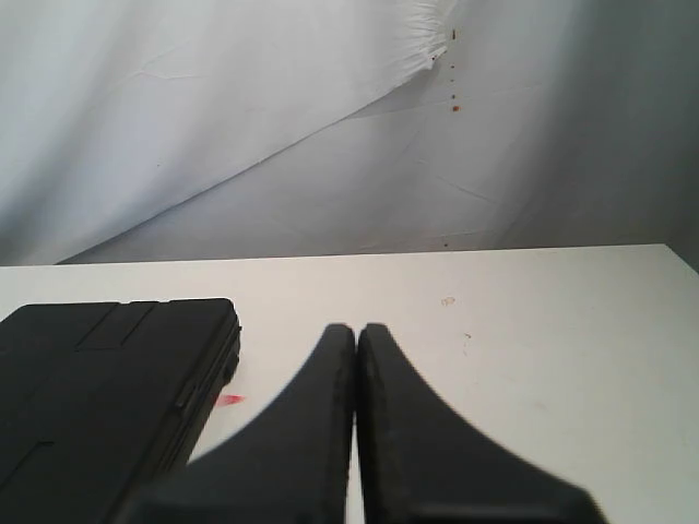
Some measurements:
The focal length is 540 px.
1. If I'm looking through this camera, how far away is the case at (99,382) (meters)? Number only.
0.409
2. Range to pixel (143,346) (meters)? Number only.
0.449
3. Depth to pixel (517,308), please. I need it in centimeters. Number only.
56.3
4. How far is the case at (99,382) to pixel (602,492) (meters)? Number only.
0.363
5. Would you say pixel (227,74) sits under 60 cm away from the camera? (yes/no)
No
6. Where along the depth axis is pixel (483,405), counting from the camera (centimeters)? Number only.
43.6
